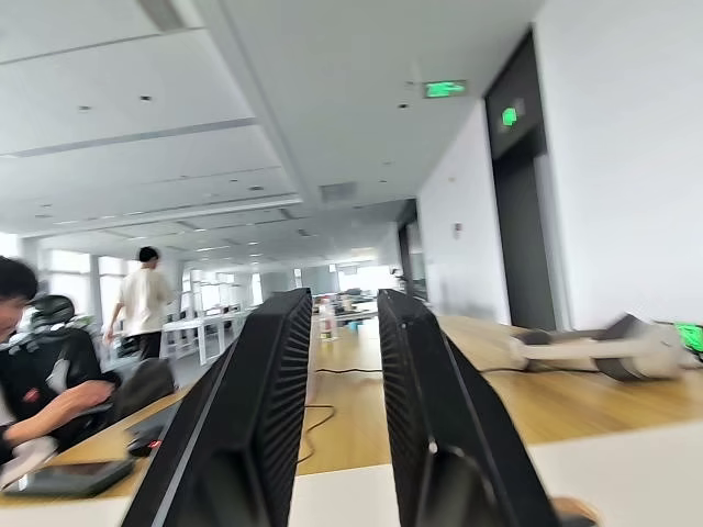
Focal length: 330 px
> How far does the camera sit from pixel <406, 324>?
0.068 m
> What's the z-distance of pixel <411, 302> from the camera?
0.078 m
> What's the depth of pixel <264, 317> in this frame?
0.071 m
